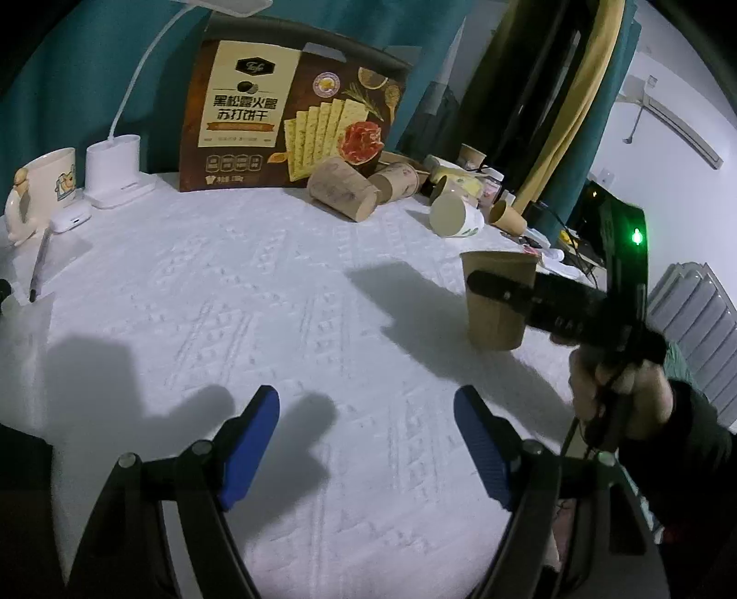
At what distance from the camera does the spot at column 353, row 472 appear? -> 5.6 inches
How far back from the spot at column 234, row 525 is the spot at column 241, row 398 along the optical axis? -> 2.1 inches
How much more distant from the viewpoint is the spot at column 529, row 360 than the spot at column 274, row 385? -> 4.4 inches
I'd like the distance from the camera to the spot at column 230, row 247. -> 9.8 inches
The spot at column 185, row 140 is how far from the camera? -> 10.0 inches
